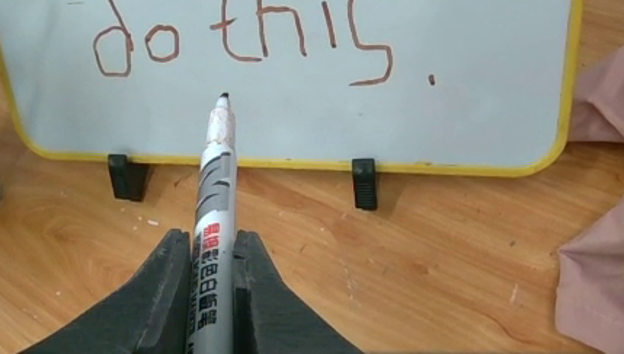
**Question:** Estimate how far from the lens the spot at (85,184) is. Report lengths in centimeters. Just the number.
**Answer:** 43.8

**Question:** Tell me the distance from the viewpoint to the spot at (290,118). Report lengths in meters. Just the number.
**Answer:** 0.368

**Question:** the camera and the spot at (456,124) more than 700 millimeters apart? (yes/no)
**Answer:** no

